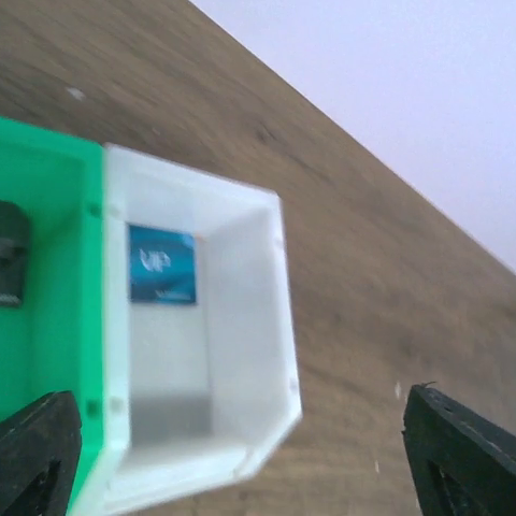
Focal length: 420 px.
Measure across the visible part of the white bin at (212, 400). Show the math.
Real size ≈ 18.7 cm
Opposite edges: (199, 491), (204, 173)
Size in the image = √((204 − 199)² + (491 − 173)²) = 318 px
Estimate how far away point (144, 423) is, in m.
0.267
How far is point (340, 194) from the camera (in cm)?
47.2
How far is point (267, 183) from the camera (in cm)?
39.9
